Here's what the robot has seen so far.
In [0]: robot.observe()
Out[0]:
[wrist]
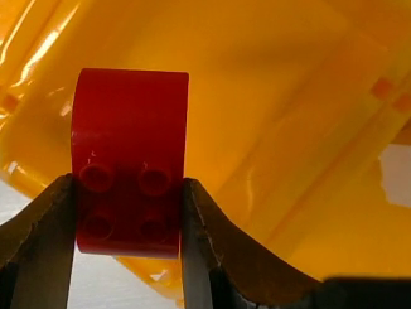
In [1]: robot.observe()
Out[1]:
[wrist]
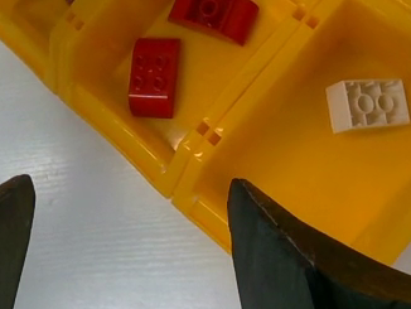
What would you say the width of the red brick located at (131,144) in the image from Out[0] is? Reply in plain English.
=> My estimate is 1.2 inches.
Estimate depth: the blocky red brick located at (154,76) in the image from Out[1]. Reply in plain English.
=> Close to 14.6 inches.
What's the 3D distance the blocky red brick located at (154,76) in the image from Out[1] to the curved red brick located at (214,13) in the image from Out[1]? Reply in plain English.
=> 2.5 inches or so.
